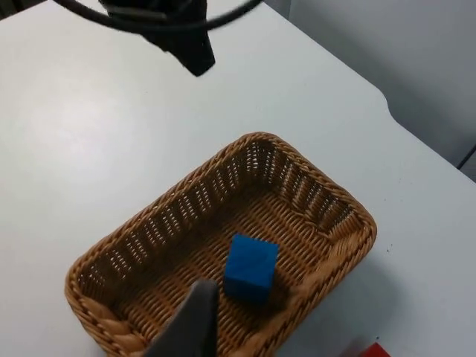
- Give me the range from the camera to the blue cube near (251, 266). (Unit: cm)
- 46.1 cm.
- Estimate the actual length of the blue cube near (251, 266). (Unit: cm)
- 7.0 cm.
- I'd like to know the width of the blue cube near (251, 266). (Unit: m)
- 0.049 m.
